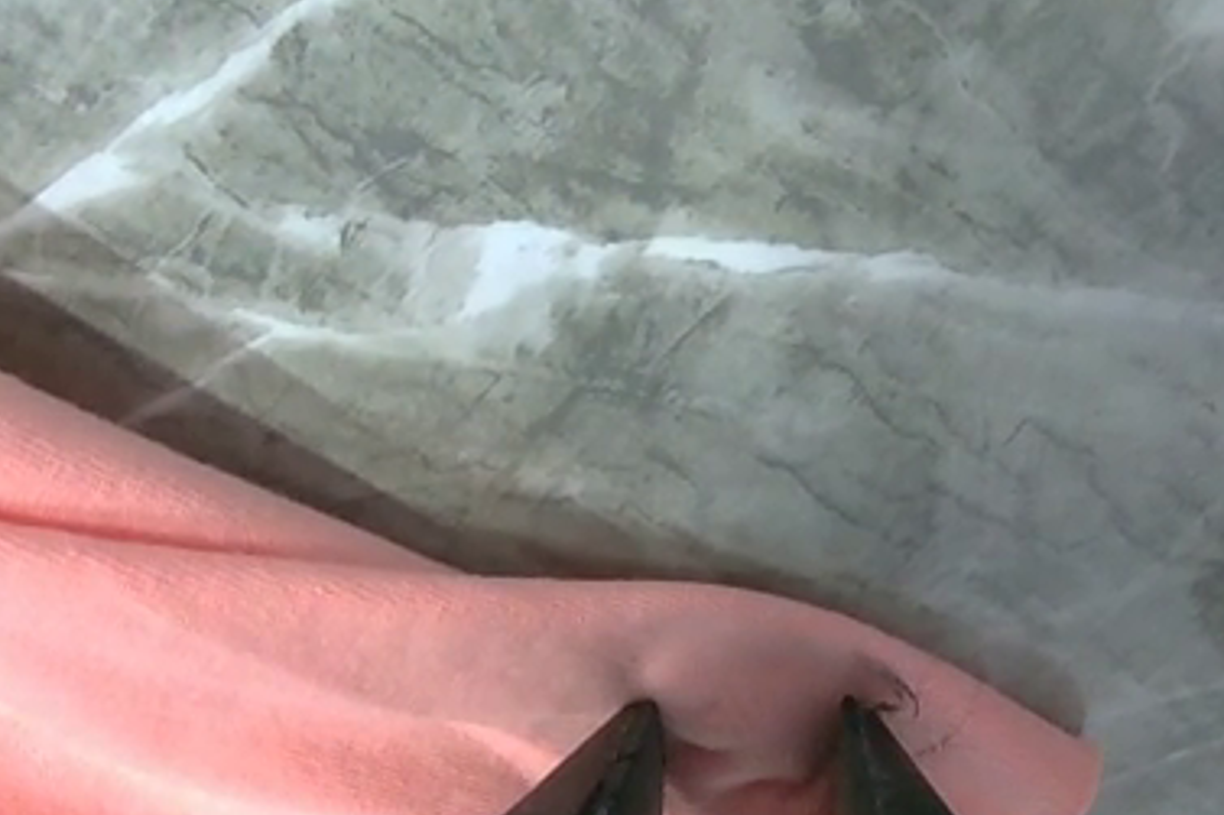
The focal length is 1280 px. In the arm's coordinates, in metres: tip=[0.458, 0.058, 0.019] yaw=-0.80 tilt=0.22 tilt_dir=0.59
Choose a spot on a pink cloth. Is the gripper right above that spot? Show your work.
Pink cloth: at (121, 686)
Where the gripper would land: (745, 729)
Error right in the picture ~ -0.069 m
Error up in the picture ~ 0.010 m
Picture right, in the arm's axes = (cos(yaw), sin(yaw)) = (cos(-0.80), sin(-0.80)) = (0.697, -0.717)
Picture up, in the arm's axes = (-sin(yaw), cos(yaw)) = (0.717, 0.697)
Move = error right * picture right + error up * picture up = -0.069 * (0.697, -0.717) + 0.010 * (0.717, 0.697) = (-0.041, 0.056) m
Goal = tip + move = (0.458, 0.058) + (-0.041, 0.056) = (0.417, 0.114) m
Distance to move = sqrt((-0.041)**2 + 0.056**2) = 0.069 m
Lined up (within 0.02 m)? 0.069 >= 0.02, so no
